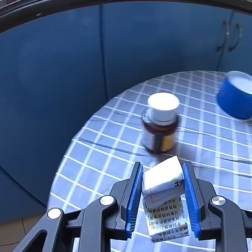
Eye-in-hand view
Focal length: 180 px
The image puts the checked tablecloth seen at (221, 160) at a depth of two hundred three millimetres.
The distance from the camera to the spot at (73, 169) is two hundred eight millimetres.
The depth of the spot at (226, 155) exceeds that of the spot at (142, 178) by ninety millimetres.
